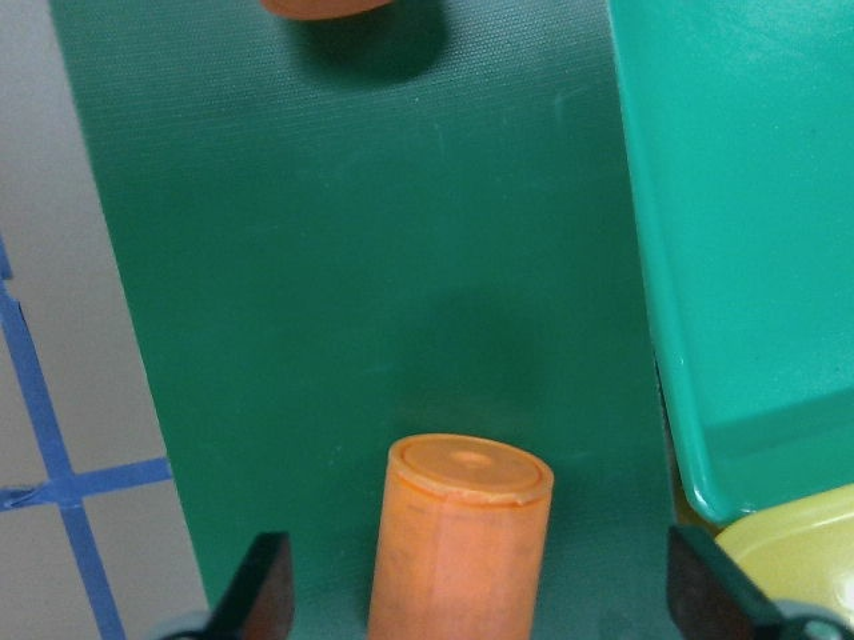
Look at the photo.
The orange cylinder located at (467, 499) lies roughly 0.016 meters from the fingertips.
